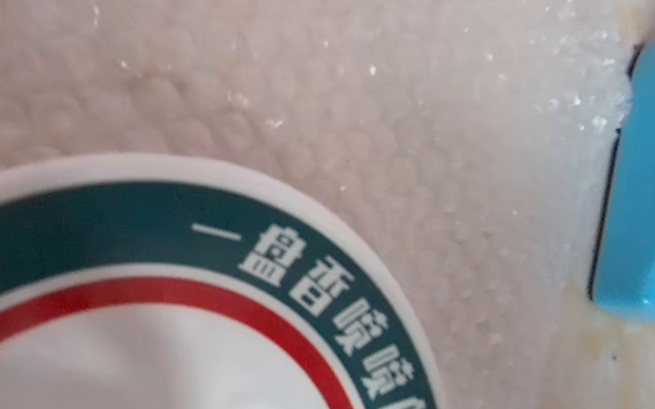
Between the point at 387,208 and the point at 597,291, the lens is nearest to the point at 387,208.
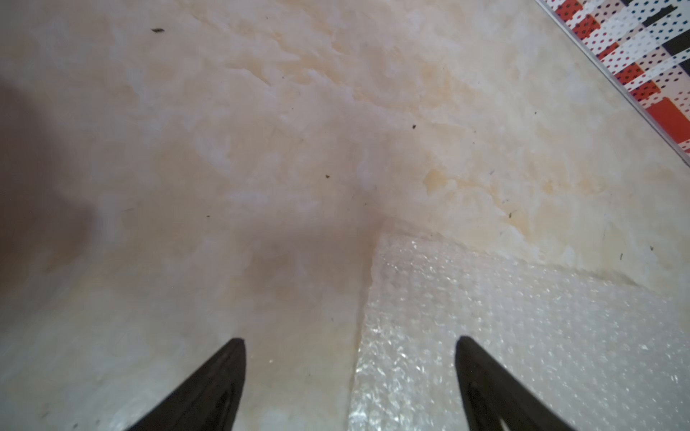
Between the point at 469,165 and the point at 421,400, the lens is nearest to the point at 421,400.
